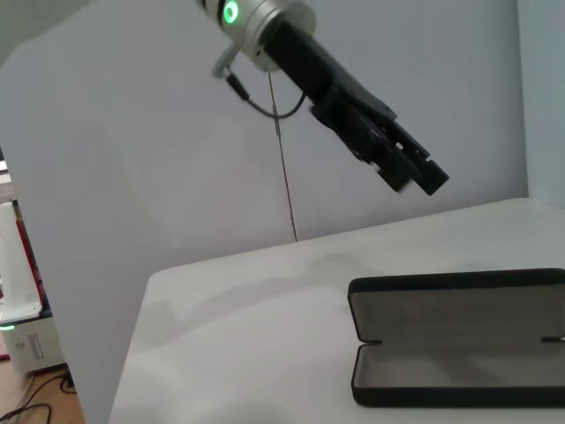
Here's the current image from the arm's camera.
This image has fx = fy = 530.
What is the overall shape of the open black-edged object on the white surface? Rectangular with rounded corners
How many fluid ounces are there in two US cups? There are 16 US fluid ounces in two US cups.
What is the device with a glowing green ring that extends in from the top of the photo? A robot arm with a gripper
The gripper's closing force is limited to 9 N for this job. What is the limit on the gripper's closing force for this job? The gripper's closing force is limited to 9 N.
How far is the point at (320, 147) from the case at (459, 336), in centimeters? 40.2 centimeters
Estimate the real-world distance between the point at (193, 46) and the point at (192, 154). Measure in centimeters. 14.5 centimeters
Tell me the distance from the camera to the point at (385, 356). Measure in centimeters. 45.3 centimeters
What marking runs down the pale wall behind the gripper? A thin, dark vertical line
